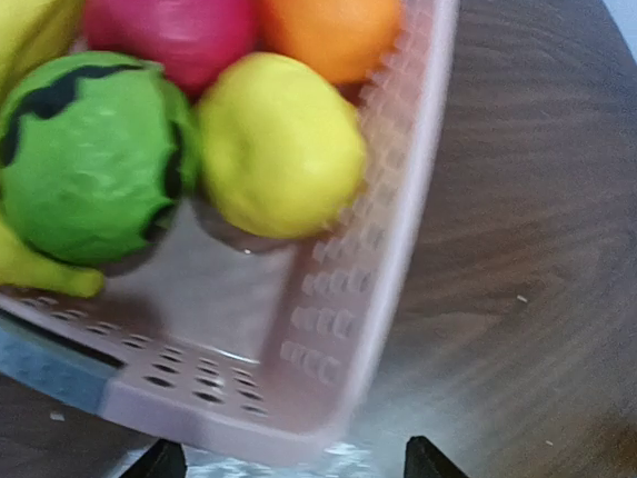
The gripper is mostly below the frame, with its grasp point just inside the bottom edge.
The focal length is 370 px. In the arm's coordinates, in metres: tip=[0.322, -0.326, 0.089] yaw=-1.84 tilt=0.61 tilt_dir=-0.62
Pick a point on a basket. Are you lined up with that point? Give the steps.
Basket: pixel (220, 349)
Spot straight below the gripper: (294, 458)
Offset right in the image ~ -0.017 m
Offset up in the image ~ 0.024 m
Image right, in the arm's axes = (cos(yaw), sin(yaw)) = (cos(-1.84), sin(-1.84)) = (-0.266, -0.964)
Image up, in the arm's axes = (-sin(yaw), cos(yaw)) = (0.964, -0.266)
Move = offset right * image right + offset up * image up = -0.017 * (-0.266, -0.964) + 0.024 * (0.964, -0.266) = (0.028, 0.010) m
Goal = tip + move = (0.322, -0.326) + (0.028, 0.010) = (0.350, -0.316) m
Length of the move = sqrt(0.028**2 + 0.010**2) = 0.030 m
Lined up (within 0.02 m)? 0.030 >= 0.02, so no
